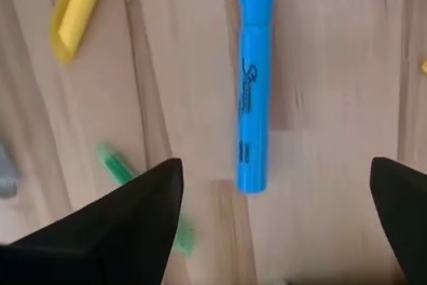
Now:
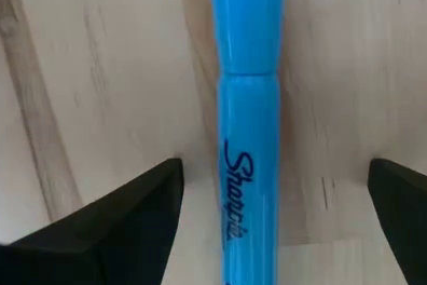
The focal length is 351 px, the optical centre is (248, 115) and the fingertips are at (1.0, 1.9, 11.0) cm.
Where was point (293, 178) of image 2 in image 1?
[279, 90]
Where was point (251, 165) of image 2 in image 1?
[256, 72]
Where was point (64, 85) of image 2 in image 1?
[156, 32]
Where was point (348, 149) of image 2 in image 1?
[309, 73]
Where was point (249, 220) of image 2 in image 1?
[253, 105]
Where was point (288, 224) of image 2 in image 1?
[276, 118]
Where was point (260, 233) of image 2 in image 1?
[259, 112]
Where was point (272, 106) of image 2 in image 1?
[267, 42]
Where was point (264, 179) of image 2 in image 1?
[263, 82]
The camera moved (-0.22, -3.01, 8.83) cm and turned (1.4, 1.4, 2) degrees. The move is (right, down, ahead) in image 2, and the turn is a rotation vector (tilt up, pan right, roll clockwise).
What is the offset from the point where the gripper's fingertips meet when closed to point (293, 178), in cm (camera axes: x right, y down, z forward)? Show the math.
Match in image 1: (279, 90)
Lens distortion: small
Without the rotation = (279, 90) rotated by (-1.4, -1.4, -2) degrees = (270, 98)
Parallax in y = 98 - 178 = -80 px
Pixels from centre = 98 - 115 = -17 px
Depth = (focal length * move down - pixels from centre * move ahead) / parallax = (351 * (-3.01) - (-17) * 8.83) / (-80) = (-1056.51 - (-150.11)) / (-80) = -906.4 / (-80) = 11.3 cm
Right of the camera = (x - centre x) * depth / focal length = (293 - 248) * 11.3 / 351 = 1.4 cm
Down from the camera = (y - centre y) * depth / focal length = (178 - 115) * 11.3 / 351 = 2.0 cm
Offset = (right, down, depth) - fingertips = (1.4, 2.0, 11.3) - (1.0, 1.9, 11.0) = (0.4, 0.1, 0.3) cm
Would the fingertips close on that exact spot? yes
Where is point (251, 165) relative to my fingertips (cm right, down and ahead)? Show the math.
Match in image 1: (256, 72)
Lens distortion: small
Without the rotation = (256, 72) rotated by (-1.4, -1.4, -2) degrees = (246, 81)
Parallax in y = 81 - 165 = -84 px
Pixels from centre = 81 - 115 = -34 px
Depth = (focal length * move down - pixels from centre * move ahead) / parallax = (351 * (-3.01) - (-34) * 8.83) / (-84) = (-1056.51 - (-300.22)) / (-84) = -756.29 / (-84) = 9.0 cm
Right of the camera = (x - centre x) * depth / focal length = (251 - 248) * 9.0 / 351 = 0.1 cm
Down from the camera = (y - centre y) * depth / focal length = (165 - 115) * 9.0 / 351 = 1.3 cm
Offset = (right, down, depth) - fingertips = (0.1, 1.3, 9.0) - (1.0, 1.9, 11.0) = (-0.9, -0.6, -2.0) cm
Would the fingertips close on that exact spot? maybe
